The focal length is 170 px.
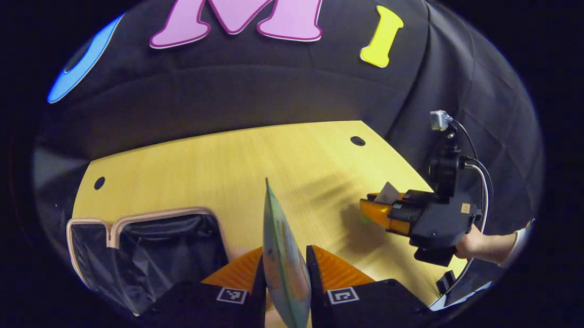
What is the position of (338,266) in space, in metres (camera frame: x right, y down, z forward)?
(0.034, 0.081, 0.097)

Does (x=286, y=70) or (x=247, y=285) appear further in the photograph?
(x=286, y=70)

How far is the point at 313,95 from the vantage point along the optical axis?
1.525 feet

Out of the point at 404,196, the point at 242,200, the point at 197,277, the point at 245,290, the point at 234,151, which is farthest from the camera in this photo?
the point at 234,151

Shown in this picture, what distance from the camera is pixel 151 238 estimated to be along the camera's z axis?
0.208m

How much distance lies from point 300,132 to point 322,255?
0.465 m

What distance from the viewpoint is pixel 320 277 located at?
0.085 meters

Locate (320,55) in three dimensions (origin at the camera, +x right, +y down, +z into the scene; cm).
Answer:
(7.1, -30.7, 34.3)

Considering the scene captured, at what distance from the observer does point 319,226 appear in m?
0.306

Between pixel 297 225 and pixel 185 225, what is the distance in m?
0.202

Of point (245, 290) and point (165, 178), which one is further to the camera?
point (165, 178)

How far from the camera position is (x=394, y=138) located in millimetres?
735

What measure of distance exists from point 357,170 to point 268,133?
11.39 inches

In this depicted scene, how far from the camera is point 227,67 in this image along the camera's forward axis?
0.303 meters

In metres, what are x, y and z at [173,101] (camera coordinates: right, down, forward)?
(-0.285, -0.175, 0.316)

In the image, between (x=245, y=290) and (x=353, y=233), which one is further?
(x=353, y=233)

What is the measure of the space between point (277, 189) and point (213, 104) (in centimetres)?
28.9

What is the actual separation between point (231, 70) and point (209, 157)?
254mm

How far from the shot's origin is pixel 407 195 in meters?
0.248

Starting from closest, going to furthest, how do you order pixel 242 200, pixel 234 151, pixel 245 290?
pixel 245 290 < pixel 242 200 < pixel 234 151

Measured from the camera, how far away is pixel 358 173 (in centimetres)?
43.0

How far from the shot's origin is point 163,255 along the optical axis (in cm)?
19.7

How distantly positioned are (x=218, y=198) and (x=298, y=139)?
0.985 ft
